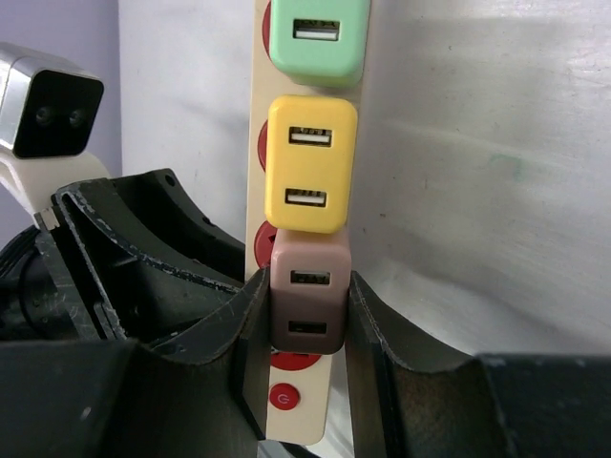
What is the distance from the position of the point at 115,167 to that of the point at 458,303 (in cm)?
56.2

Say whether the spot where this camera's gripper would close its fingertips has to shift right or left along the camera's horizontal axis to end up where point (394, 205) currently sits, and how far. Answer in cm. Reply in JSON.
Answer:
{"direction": "right", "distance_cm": 4.3}

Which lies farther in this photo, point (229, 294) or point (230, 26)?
point (230, 26)

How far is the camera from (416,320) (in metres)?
0.188

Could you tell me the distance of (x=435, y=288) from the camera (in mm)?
177

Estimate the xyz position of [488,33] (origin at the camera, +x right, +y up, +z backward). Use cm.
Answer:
(6.8, 7.9, -14.5)

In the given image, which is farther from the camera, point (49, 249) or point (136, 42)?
point (136, 42)

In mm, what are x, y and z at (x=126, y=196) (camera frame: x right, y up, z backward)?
(-99, 21, -199)

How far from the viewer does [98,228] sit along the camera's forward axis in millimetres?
163

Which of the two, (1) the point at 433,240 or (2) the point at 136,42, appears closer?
(1) the point at 433,240

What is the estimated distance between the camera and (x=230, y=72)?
0.293 m

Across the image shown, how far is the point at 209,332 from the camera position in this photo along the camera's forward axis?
0.083 metres

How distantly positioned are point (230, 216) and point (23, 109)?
0.572 ft

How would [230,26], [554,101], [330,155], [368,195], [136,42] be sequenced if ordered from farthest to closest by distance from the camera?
1. [136,42]
2. [230,26]
3. [368,195]
4. [554,101]
5. [330,155]

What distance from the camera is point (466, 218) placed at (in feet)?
0.530

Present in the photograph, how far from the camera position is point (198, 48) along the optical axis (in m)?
0.330

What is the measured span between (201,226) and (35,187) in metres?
0.078

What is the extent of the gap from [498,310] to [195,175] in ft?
0.975

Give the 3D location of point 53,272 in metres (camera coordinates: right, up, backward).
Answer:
(-0.116, -0.017, -0.165)

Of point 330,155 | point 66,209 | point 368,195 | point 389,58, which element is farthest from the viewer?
point 368,195

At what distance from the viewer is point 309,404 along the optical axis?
6.57 inches

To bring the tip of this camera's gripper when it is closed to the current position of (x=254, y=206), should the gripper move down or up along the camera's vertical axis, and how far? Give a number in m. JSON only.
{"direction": "up", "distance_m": 0.030}

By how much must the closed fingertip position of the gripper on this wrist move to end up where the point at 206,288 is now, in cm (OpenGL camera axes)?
(-4.6, -0.6, -1.7)

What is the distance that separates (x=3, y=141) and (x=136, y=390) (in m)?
0.183

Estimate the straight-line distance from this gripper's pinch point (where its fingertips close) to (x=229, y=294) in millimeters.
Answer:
41

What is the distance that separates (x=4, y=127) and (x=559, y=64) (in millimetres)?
221

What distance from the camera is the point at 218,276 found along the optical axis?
0.170 metres
